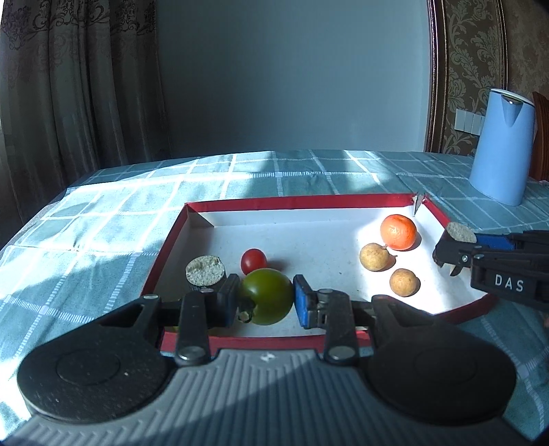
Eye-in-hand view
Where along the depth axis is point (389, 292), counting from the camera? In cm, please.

21.7

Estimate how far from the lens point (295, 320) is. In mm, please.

196

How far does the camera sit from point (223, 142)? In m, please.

1.193

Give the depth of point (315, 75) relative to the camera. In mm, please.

949

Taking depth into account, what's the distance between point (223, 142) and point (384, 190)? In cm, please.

94.4

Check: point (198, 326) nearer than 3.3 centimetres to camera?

nope

